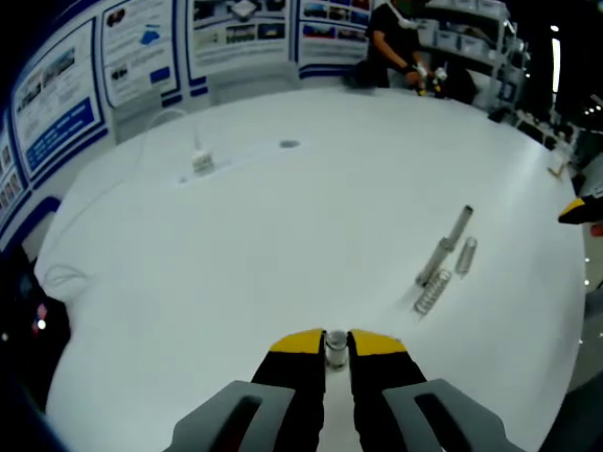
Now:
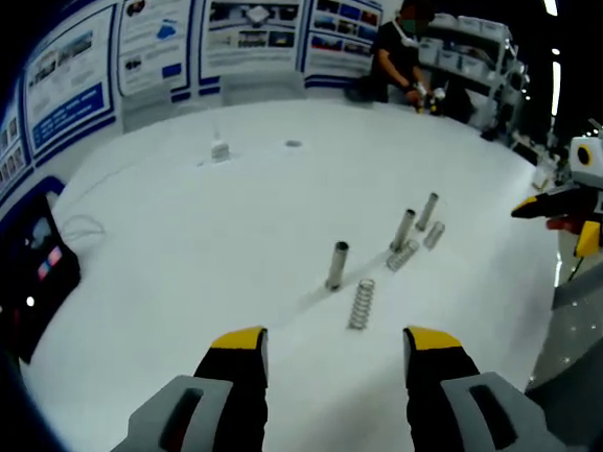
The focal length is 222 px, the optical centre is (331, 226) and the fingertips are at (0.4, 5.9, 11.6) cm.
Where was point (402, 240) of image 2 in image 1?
[432, 272]
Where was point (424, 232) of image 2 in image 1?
[455, 250]
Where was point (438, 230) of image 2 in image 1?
[470, 246]
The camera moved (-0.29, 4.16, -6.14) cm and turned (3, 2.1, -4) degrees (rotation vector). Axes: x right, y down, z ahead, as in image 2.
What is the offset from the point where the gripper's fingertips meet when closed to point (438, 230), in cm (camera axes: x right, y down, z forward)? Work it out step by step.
In image 1: (470, 246)
Lens distortion: too large to triangulate
Depth: about 28.8 cm
Right of the camera: about 15.1 cm
Down from the camera: about 0.5 cm
From the fingertips = (right, down, depth) - fingertips = (15.1, 0.5, 28.8) - (0.4, 5.9, 11.6) = (14.7, -5.4, 17.2) cm
Between the fingers? no
